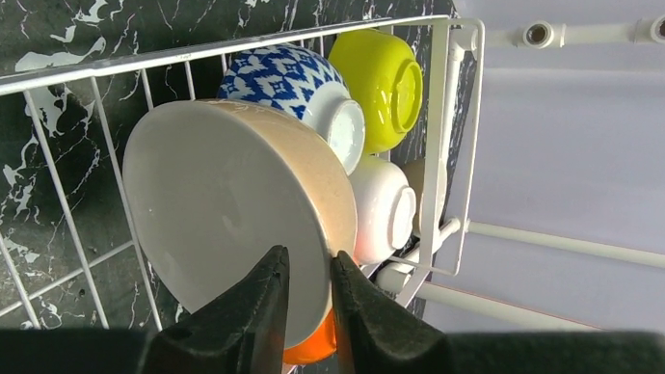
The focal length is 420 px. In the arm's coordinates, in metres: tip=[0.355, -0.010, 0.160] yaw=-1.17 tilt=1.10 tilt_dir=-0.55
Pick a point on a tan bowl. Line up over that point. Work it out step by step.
Tan bowl: pixel (232, 200)
Spot straight below the gripper: (297, 250)
Error right in the picture ≈ 0.010 m (as if seen from straight overhead; perspective puts the point's pixel left of the landing spot)
Error up in the picture ≈ 0.008 m
Picture right, in the arm's axes = (cos(yaw), sin(yaw)) = (cos(-1.17), sin(-1.17)) = (0.390, -0.921)
Picture up, in the arm's axes = (-sin(yaw), cos(yaw)) = (0.921, 0.390)
Move = error right × picture right + error up × picture up = 0.010 × (0.390, -0.921) + 0.008 × (0.921, 0.390) = (0.011, -0.006) m
Target = tip + move = (0.355, -0.010) + (0.011, -0.006) = (0.366, -0.016) m
Distance to move = √(0.011² + (-0.006)²) = 0.013 m
Lined up to begin with (within 0.02 m)? 0.013 < 0.02, so yes
